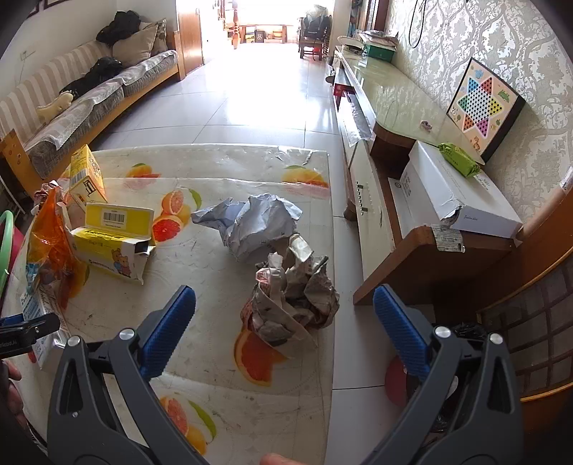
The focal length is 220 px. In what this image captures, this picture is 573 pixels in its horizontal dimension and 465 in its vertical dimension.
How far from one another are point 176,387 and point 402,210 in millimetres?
555

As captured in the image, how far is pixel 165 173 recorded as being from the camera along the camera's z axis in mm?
271

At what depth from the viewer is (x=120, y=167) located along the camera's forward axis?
0.919 ft

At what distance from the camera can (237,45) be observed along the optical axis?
2.88 m

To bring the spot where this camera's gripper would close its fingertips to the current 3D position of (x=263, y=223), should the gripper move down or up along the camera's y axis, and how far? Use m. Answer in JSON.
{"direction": "up", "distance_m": 0.037}

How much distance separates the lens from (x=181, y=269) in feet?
0.64

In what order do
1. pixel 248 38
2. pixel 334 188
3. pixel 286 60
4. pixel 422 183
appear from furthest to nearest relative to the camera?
pixel 248 38, pixel 286 60, pixel 334 188, pixel 422 183

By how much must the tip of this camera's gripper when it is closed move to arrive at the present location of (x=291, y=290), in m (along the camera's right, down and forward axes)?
(0.003, 0.005, 0.005)

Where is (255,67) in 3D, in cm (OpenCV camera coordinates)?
(-32.4, -174.0, 198.5)

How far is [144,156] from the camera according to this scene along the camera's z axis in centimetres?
29.5

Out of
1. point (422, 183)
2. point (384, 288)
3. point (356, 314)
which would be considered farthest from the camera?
point (356, 314)

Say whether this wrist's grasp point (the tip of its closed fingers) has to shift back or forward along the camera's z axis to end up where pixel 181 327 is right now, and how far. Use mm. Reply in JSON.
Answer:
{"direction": "back", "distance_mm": 39}

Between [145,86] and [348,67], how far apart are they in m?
1.54

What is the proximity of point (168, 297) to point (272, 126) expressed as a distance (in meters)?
1.18

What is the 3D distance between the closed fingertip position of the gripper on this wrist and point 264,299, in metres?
0.02

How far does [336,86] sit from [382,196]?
82.6 centimetres

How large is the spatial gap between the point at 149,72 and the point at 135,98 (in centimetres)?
27.1

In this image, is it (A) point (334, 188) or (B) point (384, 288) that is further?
(A) point (334, 188)

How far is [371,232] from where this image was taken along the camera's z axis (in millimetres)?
562

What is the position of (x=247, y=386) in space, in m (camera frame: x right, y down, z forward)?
(-0.029, 0.127, 0.137)

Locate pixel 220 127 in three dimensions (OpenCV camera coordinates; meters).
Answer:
(-0.375, -0.562, 1.155)

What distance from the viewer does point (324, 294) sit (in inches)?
5.44

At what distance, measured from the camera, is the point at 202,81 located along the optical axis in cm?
172.2

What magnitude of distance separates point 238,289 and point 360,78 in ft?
3.05

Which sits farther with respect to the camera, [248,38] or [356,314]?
[248,38]

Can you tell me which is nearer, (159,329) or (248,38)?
(159,329)

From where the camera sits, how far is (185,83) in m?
1.71
